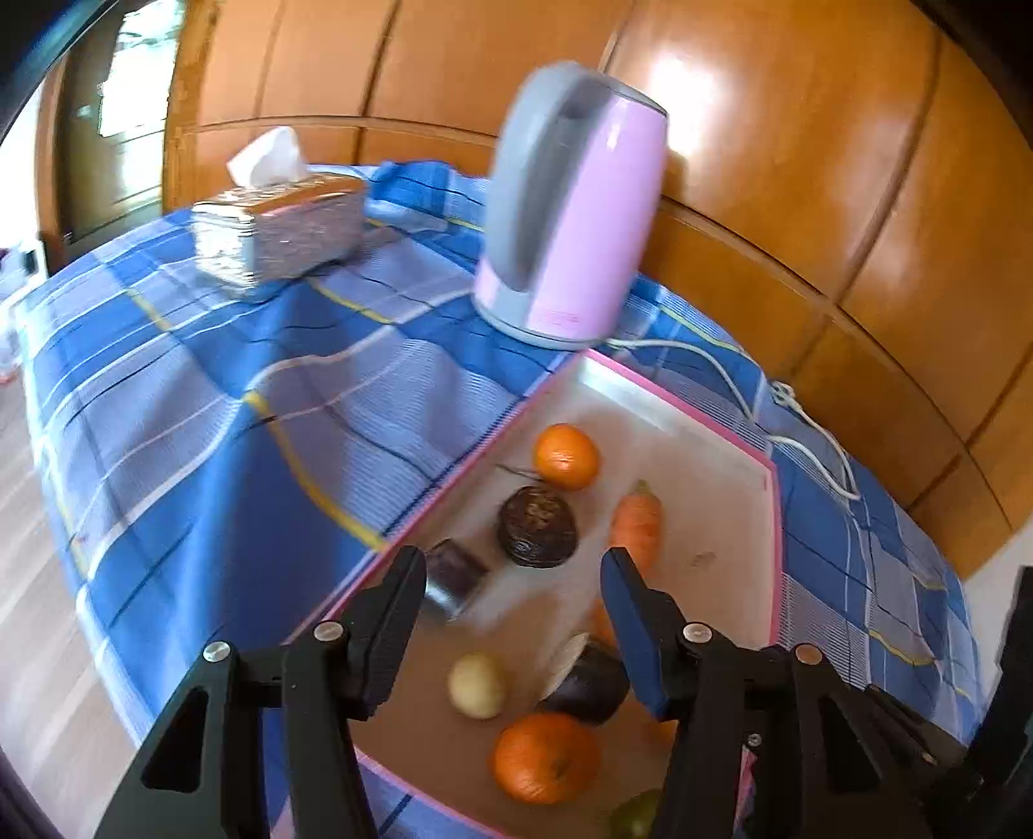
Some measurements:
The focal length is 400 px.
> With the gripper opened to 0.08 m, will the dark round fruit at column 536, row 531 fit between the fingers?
Yep
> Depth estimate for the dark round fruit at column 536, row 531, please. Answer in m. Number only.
0.182
